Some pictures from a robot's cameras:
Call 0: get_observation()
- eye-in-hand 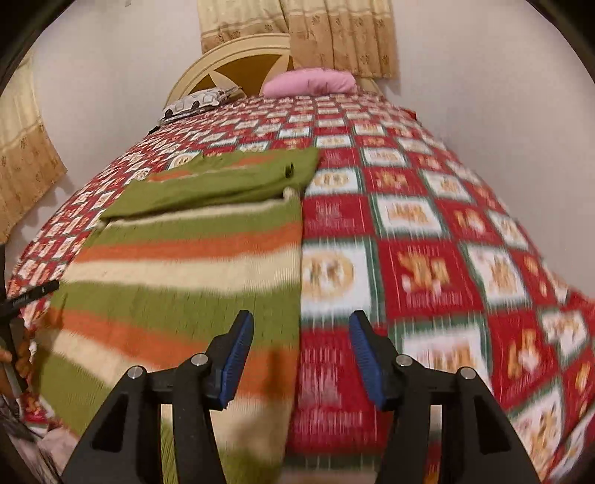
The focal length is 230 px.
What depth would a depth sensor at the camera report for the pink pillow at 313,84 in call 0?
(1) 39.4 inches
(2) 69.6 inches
1
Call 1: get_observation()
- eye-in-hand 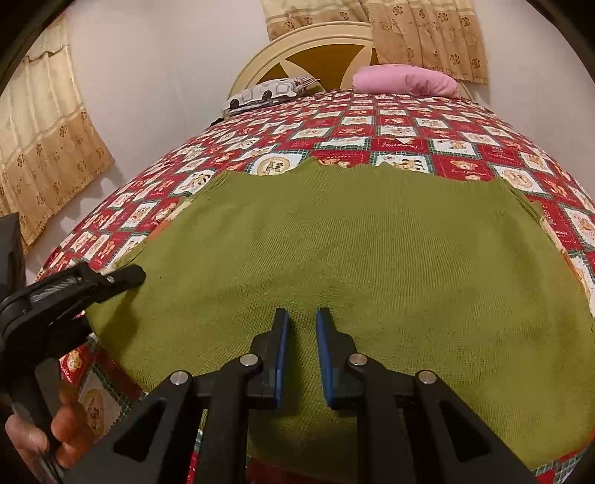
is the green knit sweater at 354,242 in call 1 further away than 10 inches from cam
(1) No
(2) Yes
1
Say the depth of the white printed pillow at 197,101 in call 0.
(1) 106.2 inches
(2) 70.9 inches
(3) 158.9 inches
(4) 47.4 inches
4
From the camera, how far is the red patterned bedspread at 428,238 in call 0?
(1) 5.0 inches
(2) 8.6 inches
2
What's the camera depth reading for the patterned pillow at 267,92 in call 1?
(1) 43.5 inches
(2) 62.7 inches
1
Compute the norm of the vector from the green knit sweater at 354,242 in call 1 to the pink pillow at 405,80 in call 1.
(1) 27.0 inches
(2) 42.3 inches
2
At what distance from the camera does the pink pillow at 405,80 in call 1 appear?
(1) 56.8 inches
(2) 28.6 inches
2
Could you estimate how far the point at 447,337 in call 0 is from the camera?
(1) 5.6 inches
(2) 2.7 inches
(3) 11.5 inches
1
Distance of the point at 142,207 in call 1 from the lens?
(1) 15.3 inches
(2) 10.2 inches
1
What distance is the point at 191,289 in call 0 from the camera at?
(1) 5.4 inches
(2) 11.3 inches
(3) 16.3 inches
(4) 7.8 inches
4
